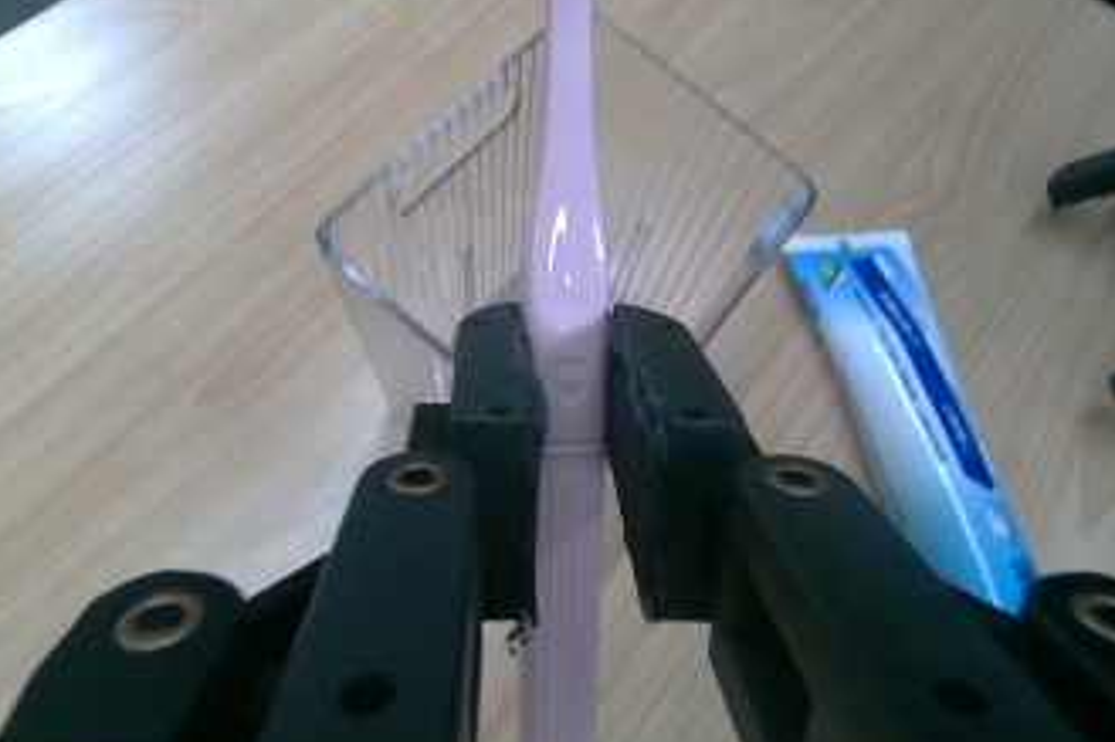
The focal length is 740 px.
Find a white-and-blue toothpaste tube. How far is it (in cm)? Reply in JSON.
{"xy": [855, 269], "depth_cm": 30.9}
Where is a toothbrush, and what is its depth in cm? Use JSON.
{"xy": [564, 269], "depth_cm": 10.2}
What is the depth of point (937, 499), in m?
0.26
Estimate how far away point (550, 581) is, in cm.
10.7
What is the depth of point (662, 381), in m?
0.09
